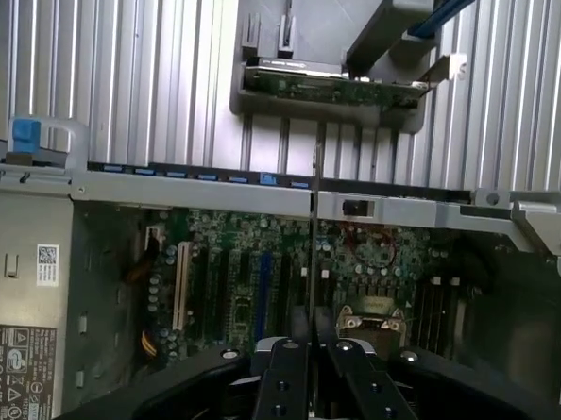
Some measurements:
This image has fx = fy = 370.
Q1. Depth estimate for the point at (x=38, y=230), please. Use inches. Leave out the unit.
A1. 8.7

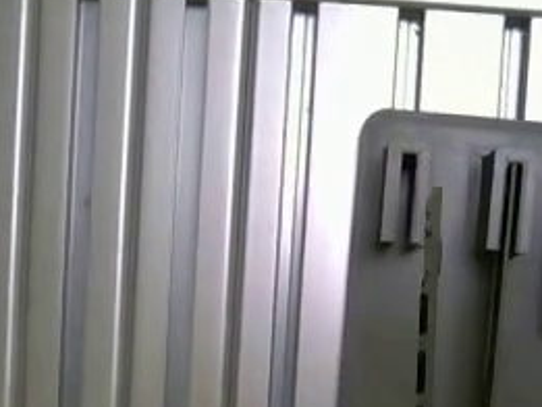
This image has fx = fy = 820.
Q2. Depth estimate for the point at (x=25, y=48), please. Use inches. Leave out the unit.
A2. 12.7

